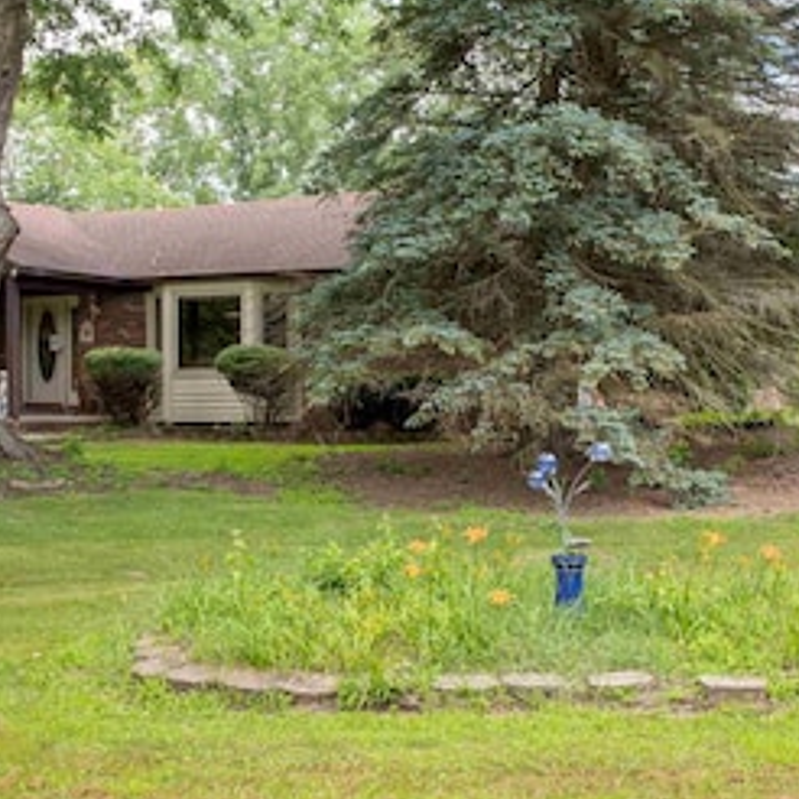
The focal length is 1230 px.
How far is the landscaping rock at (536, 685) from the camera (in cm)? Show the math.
Opposite edges: (501, 684), (571, 685)
Real size ≈ 25.1 cm
Size in the image = √((571 - 501)² + (685 - 684)²) = 70 px
Distance from the camera = focal length × real size / size in the image = 1230 × 25.1 / 70 = 441.0 cm
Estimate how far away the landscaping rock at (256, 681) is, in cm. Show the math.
Opposite edges: (224, 681), (279, 684)
Real size ≈ 20.6 cm
Size in the image = √((279 - 224)² + (684 - 681)²) = 55 px
Distance from the camera = focal length × real size / size in the image = 1230 × 20.6 / 55 = 460.7 cm
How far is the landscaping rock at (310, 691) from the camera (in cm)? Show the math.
Opposite edges: (281, 689), (339, 689)
Real size ≈ 21.0 cm
Size in the image = 339 - 281 = 58 px
Distance from the camera = focal length × real size / size in the image = 1230 × 21.0 / 58 = 445.3 cm
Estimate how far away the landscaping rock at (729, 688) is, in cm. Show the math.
Opposite edges: (698, 690), (769, 689)
Real size ≈ 25.0 cm
Size in the image = √((769 - 698)² + (690 - 689)²) = 71 px
Distance from the camera = focal length × real size / size in the image = 1230 × 25.0 / 71 = 433.1 cm
